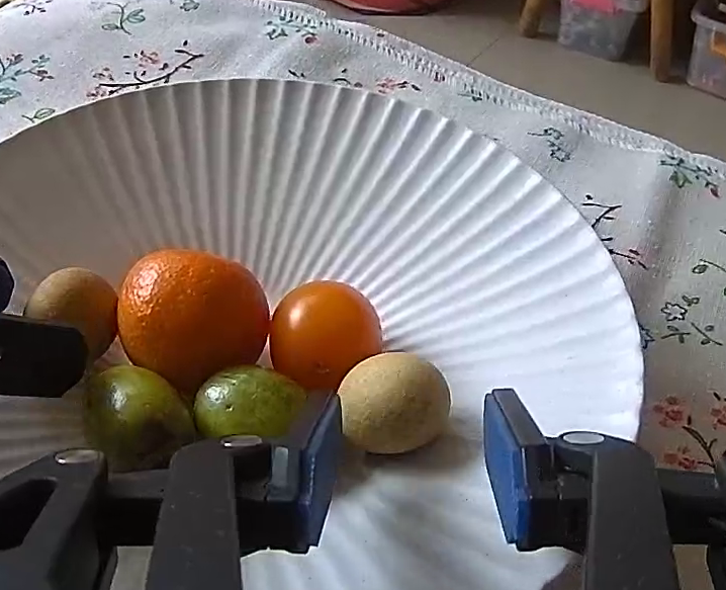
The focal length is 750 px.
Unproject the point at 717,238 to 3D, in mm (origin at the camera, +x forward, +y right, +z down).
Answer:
(268, 137, -20)

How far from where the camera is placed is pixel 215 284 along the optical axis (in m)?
0.186

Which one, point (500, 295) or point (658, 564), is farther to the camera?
point (500, 295)

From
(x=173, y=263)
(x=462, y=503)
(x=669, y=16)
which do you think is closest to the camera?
(x=462, y=503)

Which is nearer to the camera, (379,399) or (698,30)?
(379,399)

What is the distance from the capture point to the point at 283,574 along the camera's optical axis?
151mm

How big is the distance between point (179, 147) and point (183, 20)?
133 mm

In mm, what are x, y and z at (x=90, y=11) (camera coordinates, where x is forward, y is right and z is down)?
(350, -142, -142)

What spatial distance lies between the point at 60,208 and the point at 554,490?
7.27 inches

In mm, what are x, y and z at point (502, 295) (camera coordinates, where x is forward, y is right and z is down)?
(208, 39, 0)

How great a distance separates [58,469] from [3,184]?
16.2 cm

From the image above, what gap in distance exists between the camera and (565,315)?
0.194 m

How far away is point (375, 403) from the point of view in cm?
17.2

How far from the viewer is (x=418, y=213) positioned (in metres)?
0.233

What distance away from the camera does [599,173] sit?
29.1 centimetres

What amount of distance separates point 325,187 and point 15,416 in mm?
120

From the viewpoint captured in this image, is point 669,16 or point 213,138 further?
point 669,16

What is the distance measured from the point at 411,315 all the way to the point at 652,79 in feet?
3.245

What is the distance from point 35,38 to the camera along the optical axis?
335mm

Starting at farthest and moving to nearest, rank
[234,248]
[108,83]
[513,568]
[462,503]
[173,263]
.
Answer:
[108,83] > [234,248] > [173,263] > [462,503] > [513,568]

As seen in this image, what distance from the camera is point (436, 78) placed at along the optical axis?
0.334 m

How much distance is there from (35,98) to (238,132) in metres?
0.127

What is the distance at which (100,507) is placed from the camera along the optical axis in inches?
3.36
